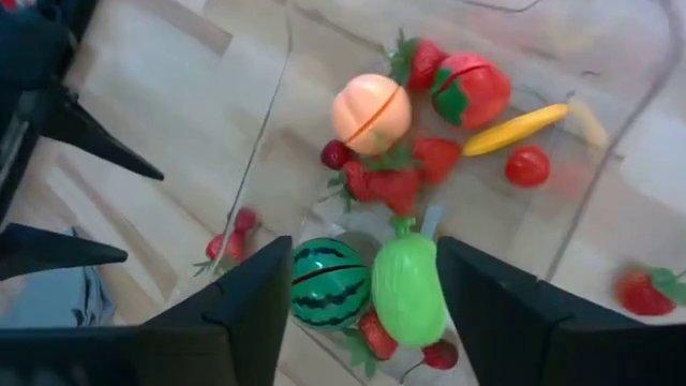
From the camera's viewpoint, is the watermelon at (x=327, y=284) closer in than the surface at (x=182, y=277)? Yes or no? yes
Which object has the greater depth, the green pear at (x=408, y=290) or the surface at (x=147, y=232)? the surface at (x=147, y=232)
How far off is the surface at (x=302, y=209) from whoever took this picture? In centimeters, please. approx. 29.2 cm
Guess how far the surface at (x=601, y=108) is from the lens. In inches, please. approx. 8.6 in
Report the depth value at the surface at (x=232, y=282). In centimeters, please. approx. 7.4 cm
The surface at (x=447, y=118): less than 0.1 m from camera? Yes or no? no
